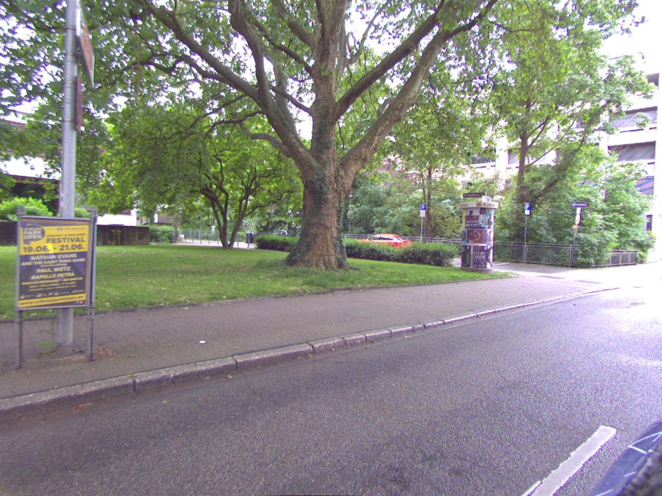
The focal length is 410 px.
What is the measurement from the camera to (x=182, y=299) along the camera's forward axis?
7.59m

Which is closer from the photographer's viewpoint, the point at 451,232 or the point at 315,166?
the point at 315,166

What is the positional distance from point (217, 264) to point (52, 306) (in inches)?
372

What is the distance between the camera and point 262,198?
3120 cm

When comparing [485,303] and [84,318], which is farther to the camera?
[485,303]

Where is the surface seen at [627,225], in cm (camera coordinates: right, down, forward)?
(2015, -148, 2906)

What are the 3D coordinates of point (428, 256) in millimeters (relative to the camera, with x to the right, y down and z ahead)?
(5022, 417, 21735)

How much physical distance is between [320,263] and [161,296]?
528 centimetres

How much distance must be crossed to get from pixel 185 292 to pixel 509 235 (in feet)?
76.5

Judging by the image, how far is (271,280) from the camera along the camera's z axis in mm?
10169

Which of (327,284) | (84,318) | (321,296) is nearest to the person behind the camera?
(84,318)

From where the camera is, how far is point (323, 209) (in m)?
12.2

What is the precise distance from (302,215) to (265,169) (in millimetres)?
14114

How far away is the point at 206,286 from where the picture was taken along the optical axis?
29.2 ft

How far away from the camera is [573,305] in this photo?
1019 cm

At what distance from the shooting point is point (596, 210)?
1135 inches

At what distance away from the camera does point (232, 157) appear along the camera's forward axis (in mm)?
24506

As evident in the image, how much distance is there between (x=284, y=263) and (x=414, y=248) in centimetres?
1135

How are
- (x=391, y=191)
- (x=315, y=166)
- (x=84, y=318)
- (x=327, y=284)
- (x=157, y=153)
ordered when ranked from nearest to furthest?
(x=84, y=318), (x=327, y=284), (x=315, y=166), (x=157, y=153), (x=391, y=191)

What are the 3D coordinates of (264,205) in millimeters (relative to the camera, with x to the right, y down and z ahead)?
(-4499, -2719, 27202)

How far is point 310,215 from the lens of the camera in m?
12.3

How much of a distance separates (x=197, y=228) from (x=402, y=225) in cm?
2774

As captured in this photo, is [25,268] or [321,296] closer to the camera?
[25,268]
